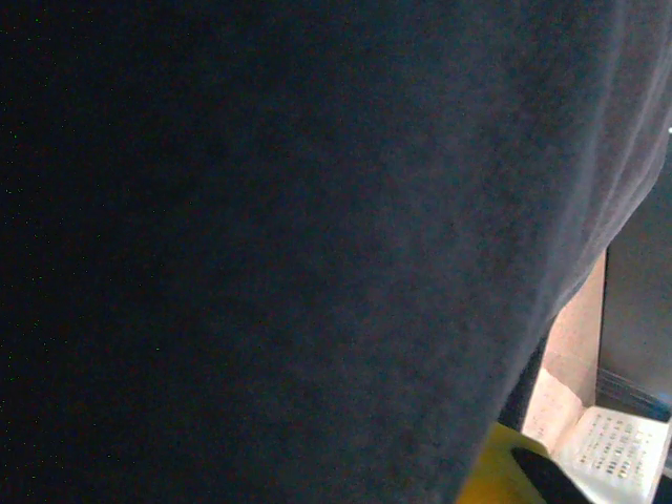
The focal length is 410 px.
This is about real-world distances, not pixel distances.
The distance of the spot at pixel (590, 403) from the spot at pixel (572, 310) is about 47 centimetres.
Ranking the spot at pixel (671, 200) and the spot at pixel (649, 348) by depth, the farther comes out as the spot at pixel (649, 348).
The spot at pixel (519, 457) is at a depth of 6 centimetres.
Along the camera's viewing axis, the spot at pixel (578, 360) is 45 centimetres out.
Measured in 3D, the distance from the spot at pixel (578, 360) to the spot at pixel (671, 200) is 23 centimetres.
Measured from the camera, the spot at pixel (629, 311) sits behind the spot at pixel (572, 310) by 9 centimetres.
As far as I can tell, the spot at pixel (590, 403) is 69 centimetres from the camera.
